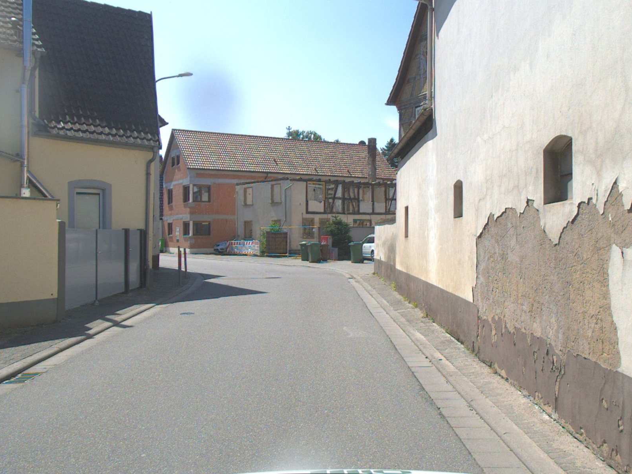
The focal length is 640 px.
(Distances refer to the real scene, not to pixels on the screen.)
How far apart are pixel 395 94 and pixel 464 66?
16721mm

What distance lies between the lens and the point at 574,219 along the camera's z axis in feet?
15.4

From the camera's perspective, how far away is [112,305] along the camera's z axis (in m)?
14.1

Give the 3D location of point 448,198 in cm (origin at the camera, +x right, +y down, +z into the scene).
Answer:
(201, -56, 963)

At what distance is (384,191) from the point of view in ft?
166

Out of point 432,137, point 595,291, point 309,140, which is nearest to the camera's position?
point 595,291

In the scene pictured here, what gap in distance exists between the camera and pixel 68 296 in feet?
40.8

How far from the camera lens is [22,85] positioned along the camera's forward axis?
16.1 m

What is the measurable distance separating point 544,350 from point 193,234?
5084cm

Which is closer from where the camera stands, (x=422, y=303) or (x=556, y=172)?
(x=556, y=172)

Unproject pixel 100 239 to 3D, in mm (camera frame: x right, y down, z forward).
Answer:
(-4841, 61, 14455)

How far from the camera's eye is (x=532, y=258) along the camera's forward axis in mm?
5640

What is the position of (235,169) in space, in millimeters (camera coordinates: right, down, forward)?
(-7053, -5681, 56086)

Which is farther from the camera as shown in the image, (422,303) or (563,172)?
(422,303)

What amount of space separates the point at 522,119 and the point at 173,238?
54999mm

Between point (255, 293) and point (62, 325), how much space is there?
602 cm

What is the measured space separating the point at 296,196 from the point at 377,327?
1399 inches

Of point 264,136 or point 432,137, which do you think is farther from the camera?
point 264,136

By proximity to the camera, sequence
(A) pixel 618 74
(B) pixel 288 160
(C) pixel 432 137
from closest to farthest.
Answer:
(A) pixel 618 74
(C) pixel 432 137
(B) pixel 288 160

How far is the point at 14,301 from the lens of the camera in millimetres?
10815

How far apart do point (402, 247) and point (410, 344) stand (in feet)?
22.2

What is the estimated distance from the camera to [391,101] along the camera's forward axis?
2506cm

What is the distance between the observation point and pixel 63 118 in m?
17.1
